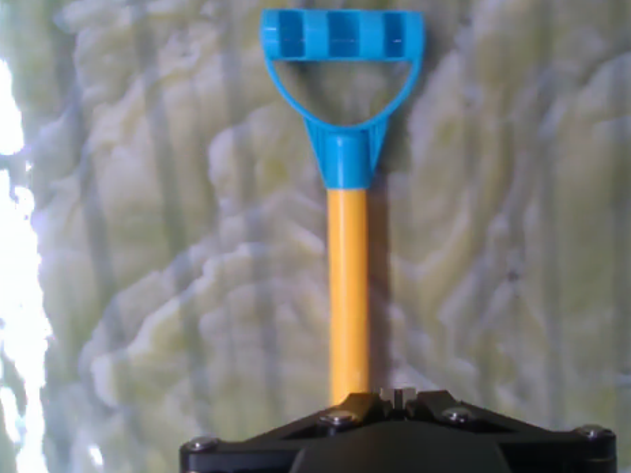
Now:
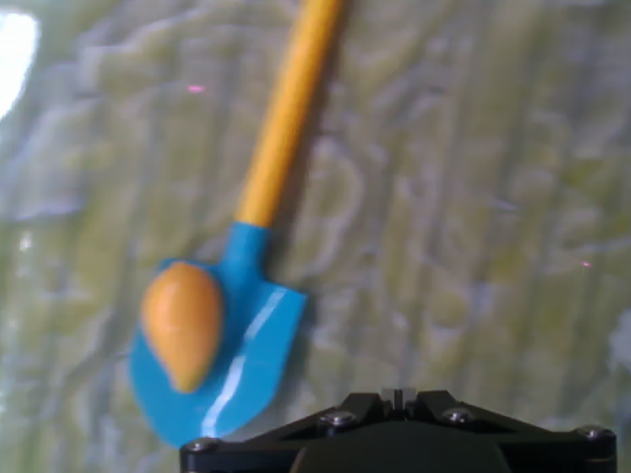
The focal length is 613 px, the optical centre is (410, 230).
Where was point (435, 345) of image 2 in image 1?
out of view
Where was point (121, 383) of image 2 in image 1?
out of view
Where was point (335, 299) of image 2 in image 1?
out of view
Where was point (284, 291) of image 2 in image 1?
out of view
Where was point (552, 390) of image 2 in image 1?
out of view
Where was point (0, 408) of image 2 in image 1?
out of view
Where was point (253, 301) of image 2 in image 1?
out of view
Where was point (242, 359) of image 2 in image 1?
out of view
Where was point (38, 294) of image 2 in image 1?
out of view
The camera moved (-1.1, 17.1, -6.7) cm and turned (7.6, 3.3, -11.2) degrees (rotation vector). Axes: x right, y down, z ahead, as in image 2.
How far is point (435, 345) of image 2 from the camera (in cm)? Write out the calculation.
Match in image 1: out of view, so can't triangulate
Depth ≈ 43.5 cm
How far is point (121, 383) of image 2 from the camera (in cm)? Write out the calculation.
Match in image 1: out of view, so can't triangulate
Depth ≈ 41.8 cm
